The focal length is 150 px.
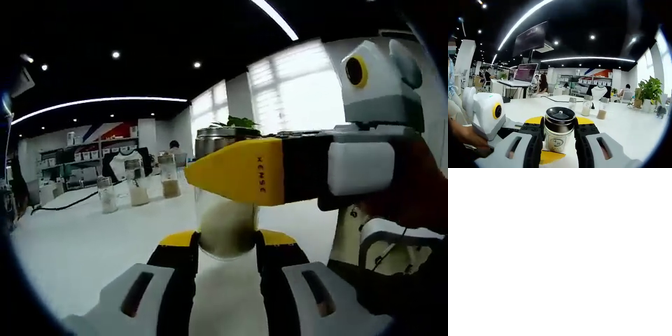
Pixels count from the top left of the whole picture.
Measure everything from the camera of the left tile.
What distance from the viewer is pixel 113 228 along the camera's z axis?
0.617 ft

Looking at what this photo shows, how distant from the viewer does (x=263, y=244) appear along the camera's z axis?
3.17 inches

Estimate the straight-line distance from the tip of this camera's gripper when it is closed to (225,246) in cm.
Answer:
3.2

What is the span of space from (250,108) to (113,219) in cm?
281.2

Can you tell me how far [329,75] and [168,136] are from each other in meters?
5.268

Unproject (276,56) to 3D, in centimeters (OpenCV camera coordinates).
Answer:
(89.0, -202.8, 202.6)

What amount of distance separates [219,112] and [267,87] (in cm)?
138.8

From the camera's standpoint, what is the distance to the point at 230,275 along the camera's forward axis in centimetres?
10.5

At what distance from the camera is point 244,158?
0.209 ft

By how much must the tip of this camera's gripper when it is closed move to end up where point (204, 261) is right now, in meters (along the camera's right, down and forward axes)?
(-0.022, 0.047, 0.004)

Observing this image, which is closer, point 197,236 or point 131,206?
point 197,236

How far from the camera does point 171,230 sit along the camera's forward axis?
7.93 inches

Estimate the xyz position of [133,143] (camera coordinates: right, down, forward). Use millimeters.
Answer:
(-3168, -771, 4127)

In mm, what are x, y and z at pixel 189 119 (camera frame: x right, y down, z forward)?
(-1191, -1481, 4305)

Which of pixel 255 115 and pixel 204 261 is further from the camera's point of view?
pixel 255 115

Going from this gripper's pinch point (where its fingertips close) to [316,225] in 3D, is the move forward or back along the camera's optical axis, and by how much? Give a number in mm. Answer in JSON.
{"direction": "forward", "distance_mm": 36}

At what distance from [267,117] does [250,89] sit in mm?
698

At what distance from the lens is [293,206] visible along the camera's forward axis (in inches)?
9.47

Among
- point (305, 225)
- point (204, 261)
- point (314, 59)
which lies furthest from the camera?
point (314, 59)

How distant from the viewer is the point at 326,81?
5.164ft

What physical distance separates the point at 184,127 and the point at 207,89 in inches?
62.94

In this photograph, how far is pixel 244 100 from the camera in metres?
2.738

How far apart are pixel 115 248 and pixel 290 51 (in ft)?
9.833

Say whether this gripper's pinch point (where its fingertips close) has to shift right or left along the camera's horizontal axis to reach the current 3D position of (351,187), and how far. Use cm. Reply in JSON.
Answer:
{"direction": "right", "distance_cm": 5.5}

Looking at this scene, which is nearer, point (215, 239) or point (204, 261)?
point (215, 239)

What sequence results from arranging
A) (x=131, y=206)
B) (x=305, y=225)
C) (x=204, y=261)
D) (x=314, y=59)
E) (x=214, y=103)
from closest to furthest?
(x=204, y=261), (x=305, y=225), (x=131, y=206), (x=314, y=59), (x=214, y=103)

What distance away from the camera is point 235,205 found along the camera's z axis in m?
0.089
